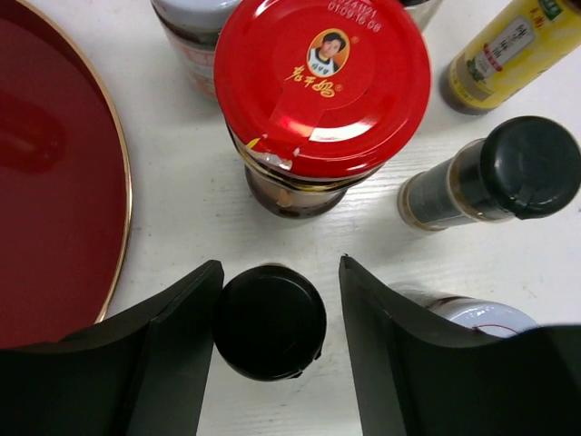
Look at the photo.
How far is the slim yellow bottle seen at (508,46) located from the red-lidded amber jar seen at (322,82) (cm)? In the real scene, the slim yellow bottle seen at (508,46) and the red-lidded amber jar seen at (322,82) are separated by 13.9 cm, point to point.
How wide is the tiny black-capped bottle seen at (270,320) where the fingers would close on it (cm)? For the tiny black-capped bottle seen at (270,320), the width is 4.0 cm.
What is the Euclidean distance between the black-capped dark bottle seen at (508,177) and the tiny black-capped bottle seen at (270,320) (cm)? The segment joining the black-capped dark bottle seen at (508,177) and the tiny black-capped bottle seen at (270,320) has a length of 10.5 cm.
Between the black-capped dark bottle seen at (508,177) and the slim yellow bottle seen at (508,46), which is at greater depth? Given the black-capped dark bottle seen at (508,177) and the slim yellow bottle seen at (508,46), the farther one from the lens is the slim yellow bottle.
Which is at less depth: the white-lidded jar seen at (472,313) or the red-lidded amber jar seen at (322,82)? Of the white-lidded jar seen at (472,313) and the red-lidded amber jar seen at (322,82), the camera is closer to the red-lidded amber jar.
